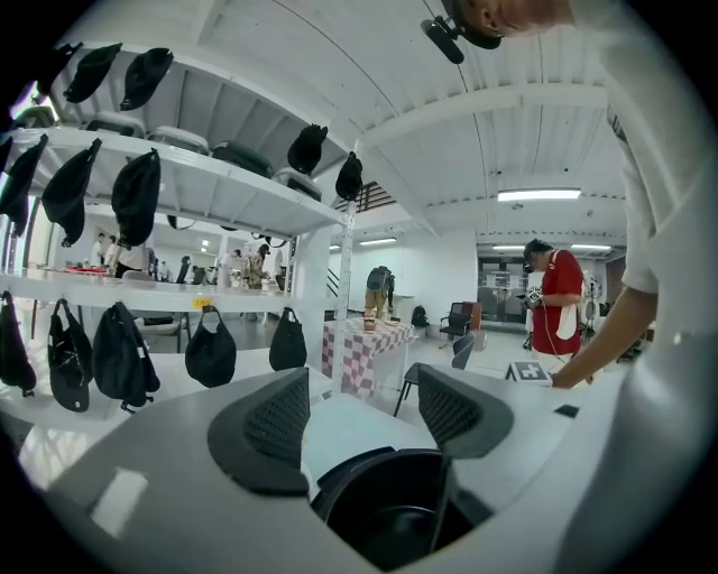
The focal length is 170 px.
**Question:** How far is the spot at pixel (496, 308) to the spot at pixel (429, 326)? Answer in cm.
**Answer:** 216.7cm

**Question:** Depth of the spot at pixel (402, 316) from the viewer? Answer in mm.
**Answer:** 4243mm

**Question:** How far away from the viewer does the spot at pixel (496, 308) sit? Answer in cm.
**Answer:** 406.2cm

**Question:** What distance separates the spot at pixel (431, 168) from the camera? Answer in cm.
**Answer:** 205.9cm

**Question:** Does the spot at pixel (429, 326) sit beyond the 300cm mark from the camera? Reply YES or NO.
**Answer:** YES

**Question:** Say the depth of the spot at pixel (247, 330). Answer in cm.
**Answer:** 292.4cm

